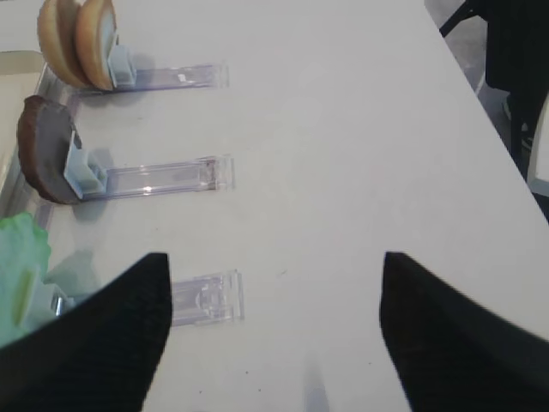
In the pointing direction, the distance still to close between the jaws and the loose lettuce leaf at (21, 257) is 6 in.
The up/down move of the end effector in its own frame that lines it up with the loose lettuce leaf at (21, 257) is 3 in down.
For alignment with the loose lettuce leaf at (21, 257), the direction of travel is left.
